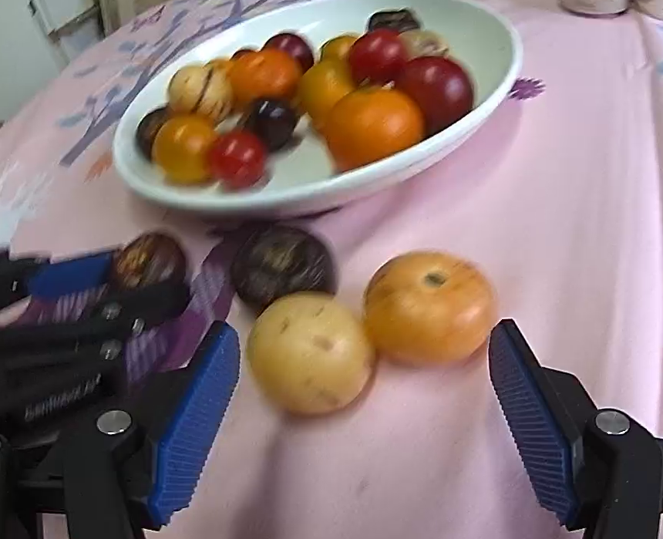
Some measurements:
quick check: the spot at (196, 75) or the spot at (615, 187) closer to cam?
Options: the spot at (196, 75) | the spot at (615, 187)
the spot at (615, 187)
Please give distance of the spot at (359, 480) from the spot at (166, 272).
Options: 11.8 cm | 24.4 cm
11.8 cm
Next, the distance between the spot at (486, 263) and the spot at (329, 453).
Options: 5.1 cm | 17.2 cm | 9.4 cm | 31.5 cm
9.4 cm
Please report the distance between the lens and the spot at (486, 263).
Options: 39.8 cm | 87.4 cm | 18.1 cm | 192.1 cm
18.1 cm
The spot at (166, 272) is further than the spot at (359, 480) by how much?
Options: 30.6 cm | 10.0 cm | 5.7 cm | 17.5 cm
5.7 cm
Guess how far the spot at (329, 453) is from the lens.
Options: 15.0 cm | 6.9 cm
15.0 cm
